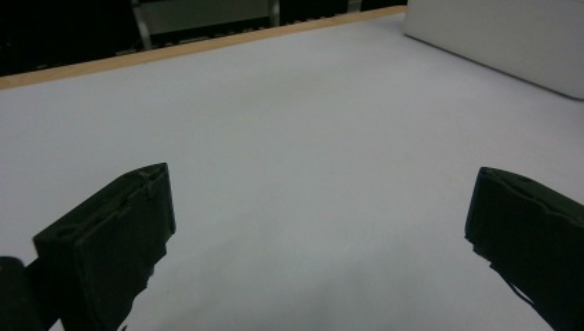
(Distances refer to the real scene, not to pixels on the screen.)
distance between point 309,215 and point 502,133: 210 mm
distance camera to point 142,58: 429 mm
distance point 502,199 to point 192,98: 297 mm
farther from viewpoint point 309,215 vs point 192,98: point 192,98
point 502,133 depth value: 277 mm
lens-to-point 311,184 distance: 222 mm
